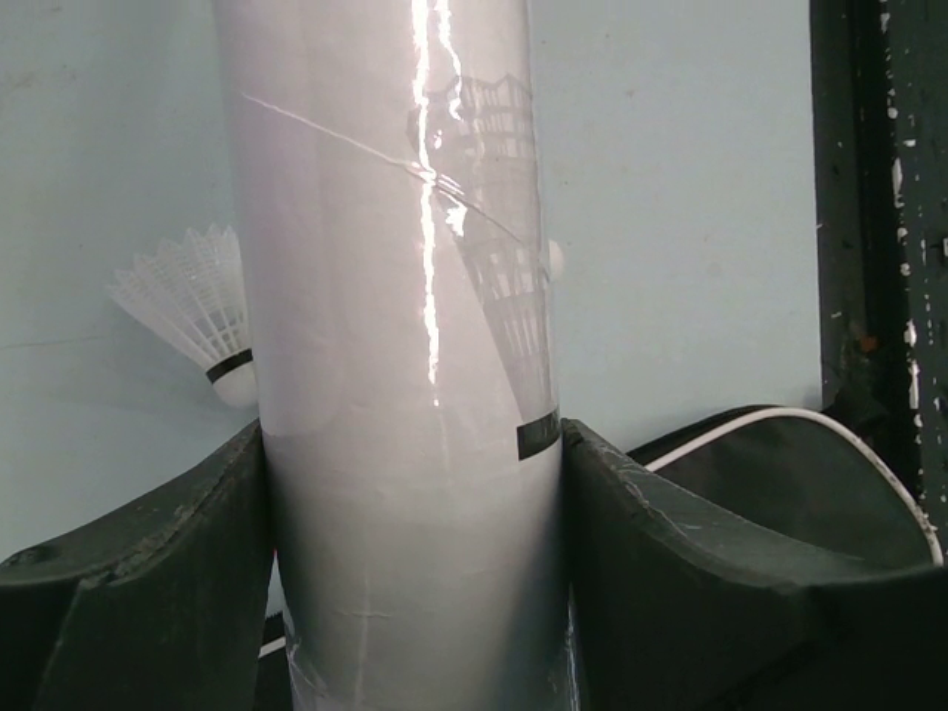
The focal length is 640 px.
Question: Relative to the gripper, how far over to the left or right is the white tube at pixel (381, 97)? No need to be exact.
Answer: left 6 mm

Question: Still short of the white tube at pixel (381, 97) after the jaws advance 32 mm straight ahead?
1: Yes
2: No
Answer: 2

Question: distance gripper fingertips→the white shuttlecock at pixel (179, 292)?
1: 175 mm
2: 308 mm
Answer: 1

